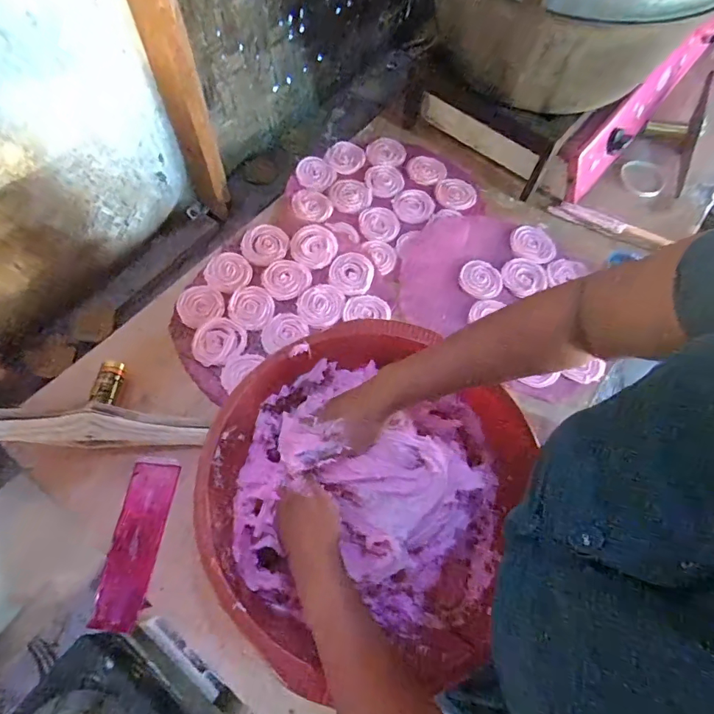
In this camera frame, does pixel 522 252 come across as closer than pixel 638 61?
No

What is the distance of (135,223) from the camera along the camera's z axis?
0.773 meters

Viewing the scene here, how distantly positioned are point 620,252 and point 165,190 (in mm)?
820

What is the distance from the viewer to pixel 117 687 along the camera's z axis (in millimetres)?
798

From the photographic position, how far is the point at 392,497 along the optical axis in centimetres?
47.1

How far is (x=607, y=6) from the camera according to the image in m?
0.516

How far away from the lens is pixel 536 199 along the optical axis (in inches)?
32.48

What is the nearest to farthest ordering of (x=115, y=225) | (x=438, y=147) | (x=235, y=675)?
(x=235, y=675), (x=115, y=225), (x=438, y=147)

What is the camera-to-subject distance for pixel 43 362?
0.704 m

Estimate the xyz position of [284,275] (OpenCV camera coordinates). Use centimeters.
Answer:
(-12.4, -13.9, 72.8)

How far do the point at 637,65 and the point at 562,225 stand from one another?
0.256 meters

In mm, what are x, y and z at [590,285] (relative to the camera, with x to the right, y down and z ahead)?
(219, -67, 400)

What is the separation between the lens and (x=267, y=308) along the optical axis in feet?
2.300

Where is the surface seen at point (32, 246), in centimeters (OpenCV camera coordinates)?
(-48.5, -16.5, 63.9)

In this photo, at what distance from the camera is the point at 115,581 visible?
523mm

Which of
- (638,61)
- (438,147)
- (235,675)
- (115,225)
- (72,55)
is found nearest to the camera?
(235,675)

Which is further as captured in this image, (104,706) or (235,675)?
(104,706)

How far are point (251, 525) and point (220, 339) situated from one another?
301 mm

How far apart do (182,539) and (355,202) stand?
62.5cm

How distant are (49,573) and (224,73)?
3.724ft

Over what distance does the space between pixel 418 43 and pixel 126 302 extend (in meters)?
0.974

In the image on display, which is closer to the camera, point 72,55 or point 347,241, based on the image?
point 72,55

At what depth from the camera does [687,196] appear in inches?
33.29
